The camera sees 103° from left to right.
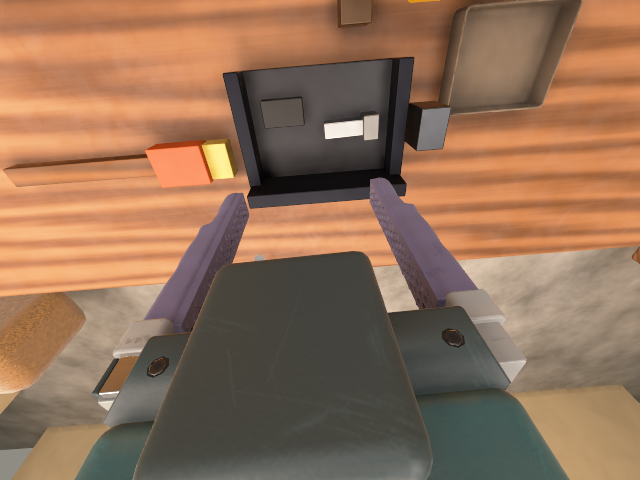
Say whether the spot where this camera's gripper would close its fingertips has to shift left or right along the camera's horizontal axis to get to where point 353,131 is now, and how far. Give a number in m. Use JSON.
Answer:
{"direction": "right", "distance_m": 0.053}

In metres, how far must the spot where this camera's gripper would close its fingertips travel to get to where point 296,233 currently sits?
0.353

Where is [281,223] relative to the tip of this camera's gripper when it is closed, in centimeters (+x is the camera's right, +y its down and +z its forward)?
(-6.8, -0.5, 33.5)

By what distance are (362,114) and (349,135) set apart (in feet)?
0.100

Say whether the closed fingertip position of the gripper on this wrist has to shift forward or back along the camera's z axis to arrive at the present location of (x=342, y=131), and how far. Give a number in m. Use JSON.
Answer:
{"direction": "forward", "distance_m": 0.178}

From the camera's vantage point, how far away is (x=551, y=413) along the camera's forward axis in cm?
263.1

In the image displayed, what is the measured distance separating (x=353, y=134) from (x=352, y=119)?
1.9 cm

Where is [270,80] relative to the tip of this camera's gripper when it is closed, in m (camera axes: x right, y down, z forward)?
(-0.056, -0.176, 0.159)

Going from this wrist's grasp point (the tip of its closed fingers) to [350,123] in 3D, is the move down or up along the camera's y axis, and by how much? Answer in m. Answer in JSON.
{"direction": "up", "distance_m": 0.128}

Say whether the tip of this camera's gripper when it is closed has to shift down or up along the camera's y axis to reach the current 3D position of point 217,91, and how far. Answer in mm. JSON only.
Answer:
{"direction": "up", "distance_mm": 187}

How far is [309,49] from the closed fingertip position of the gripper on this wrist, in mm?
291

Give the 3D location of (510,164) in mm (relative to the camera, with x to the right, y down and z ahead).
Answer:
(337, -134, 450)

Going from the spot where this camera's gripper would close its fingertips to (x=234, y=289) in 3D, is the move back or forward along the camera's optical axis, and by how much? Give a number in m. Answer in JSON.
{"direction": "back", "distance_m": 0.121}

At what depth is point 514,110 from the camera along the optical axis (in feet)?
1.205

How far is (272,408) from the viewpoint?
2.9 centimetres

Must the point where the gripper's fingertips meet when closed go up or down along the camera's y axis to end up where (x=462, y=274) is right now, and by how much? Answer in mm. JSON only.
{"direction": "down", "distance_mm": 40}

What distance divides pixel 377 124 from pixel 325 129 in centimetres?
6.9

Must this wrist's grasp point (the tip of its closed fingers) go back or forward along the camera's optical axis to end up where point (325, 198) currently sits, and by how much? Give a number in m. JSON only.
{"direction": "forward", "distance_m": 0.187}

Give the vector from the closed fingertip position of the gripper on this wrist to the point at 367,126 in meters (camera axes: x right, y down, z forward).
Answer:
(0.071, -0.122, 0.169)

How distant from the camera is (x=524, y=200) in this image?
493 millimetres
